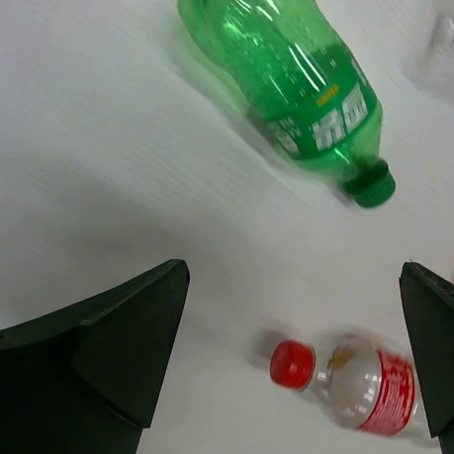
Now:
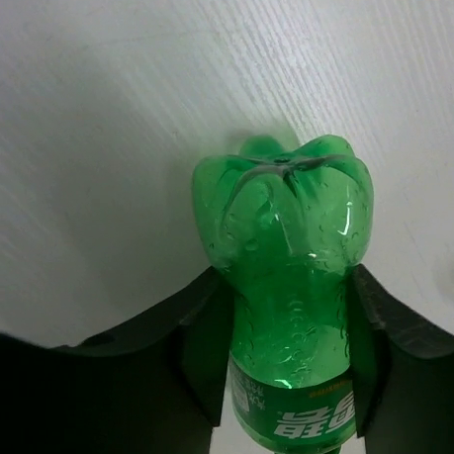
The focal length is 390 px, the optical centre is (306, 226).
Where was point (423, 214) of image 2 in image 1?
[373, 19]
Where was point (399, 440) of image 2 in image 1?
on the gripper
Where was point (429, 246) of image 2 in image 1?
[389, 45]
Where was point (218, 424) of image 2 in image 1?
on the gripper
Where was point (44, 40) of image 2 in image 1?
out of view
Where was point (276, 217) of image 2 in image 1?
out of view
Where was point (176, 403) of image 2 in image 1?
on the gripper
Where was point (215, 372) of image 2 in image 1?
on the gripper
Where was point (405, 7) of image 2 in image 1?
out of view
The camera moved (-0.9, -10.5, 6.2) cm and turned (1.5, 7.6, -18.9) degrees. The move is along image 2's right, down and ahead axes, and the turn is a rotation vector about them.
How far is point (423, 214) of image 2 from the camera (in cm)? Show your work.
In image 1: (373, 19)
Lens distortion: small
Without the rotation = (373, 19) rotated by (-1.5, -7.6, 18.9) degrees = (380, 60)
Disparity in y = 60 - 214 = -154 px
Pixels from centre = 60 - 226 = -166 px
Depth = (focal length * move down - pixels from centre * move ahead) / disparity = (390 * (-10.5) - (-166) * 6.2) / (-154) = (-4095 - (-1029.2)) / (-154) = -3065.8 / (-154) = 19.9 cm
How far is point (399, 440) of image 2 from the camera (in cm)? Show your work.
In image 1: it moves with the camera, so can't triangulate
Depth ~ 7.1 cm
